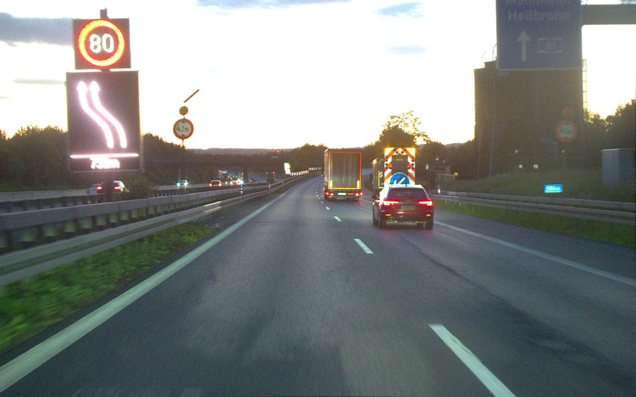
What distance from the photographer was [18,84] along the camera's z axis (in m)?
27.3

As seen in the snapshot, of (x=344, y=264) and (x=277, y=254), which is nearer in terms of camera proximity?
(x=344, y=264)

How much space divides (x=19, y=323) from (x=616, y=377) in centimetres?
625

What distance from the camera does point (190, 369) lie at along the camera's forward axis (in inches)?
368

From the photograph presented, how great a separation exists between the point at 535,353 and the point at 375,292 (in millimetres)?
5622

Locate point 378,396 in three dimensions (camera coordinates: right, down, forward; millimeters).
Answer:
(451, 1442, 8157)

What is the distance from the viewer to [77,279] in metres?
15.8

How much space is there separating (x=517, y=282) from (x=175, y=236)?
1228 cm

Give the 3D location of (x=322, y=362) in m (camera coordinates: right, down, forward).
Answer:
(0.06, 1.43, 9.75)

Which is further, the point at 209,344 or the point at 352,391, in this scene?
the point at 209,344

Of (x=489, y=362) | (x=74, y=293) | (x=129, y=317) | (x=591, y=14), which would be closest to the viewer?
(x=489, y=362)

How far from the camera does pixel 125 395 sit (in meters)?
8.19

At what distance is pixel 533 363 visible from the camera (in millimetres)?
9714

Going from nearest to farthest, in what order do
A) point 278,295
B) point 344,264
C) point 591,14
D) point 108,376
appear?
point 108,376, point 278,295, point 344,264, point 591,14

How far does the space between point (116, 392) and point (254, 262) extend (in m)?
13.4

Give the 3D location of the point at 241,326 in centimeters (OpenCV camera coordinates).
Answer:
(-79, 140, 1210)

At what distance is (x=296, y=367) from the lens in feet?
31.0

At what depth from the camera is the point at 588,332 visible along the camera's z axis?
11.9 m

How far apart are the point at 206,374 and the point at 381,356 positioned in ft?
5.82

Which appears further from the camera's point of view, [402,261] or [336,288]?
[402,261]

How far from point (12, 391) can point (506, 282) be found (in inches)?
419

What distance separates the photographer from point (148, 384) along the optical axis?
8654mm

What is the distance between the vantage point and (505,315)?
13.2 metres
